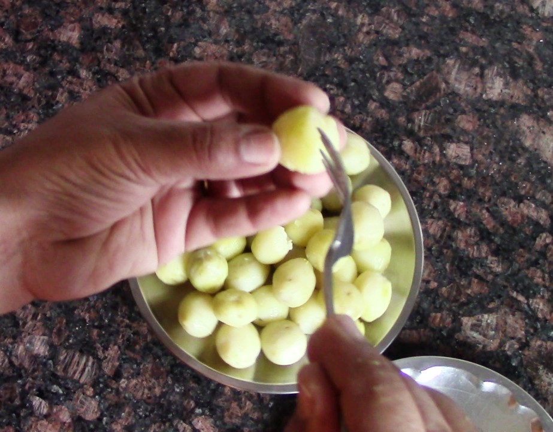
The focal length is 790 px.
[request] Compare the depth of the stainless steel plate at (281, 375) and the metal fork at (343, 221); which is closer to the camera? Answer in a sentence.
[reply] Between the stainless steel plate at (281, 375) and the metal fork at (343, 221), the one that comes first in depth is the metal fork.
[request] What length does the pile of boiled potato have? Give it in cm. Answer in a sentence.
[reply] In real life, the pile of boiled potato is about 17.4 cm long.
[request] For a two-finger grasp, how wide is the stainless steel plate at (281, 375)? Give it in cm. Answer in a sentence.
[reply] The width across the stainless steel plate at (281, 375) works out to 19.1 cm.
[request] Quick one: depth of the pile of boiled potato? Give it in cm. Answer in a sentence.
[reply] The estimated depth of the pile of boiled potato from the camera is 54.9 cm.
